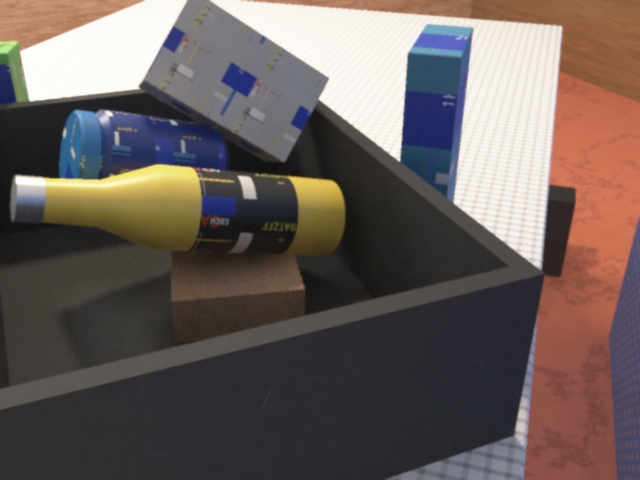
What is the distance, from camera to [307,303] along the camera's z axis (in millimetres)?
582

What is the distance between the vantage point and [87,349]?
529mm

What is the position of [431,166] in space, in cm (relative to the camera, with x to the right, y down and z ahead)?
(8.4, -5.5, 55.4)

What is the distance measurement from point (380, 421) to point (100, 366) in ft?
0.516

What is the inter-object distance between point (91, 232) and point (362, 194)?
26.6 centimetres

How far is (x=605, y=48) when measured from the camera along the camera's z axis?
3227 millimetres

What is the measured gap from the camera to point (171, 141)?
0.550m

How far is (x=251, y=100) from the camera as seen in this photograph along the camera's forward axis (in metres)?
0.575

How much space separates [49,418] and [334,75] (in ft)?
2.858

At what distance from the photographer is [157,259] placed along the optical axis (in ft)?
2.092

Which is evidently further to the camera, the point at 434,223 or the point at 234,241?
the point at 234,241

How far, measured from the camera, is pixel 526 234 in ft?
2.264

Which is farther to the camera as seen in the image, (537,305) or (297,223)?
(297,223)

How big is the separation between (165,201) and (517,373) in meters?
0.250

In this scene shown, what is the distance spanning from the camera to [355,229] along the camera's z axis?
0.598m

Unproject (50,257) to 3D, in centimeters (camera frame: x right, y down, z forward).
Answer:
(-23.3, 1.5, 63.8)

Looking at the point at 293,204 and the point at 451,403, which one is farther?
the point at 293,204
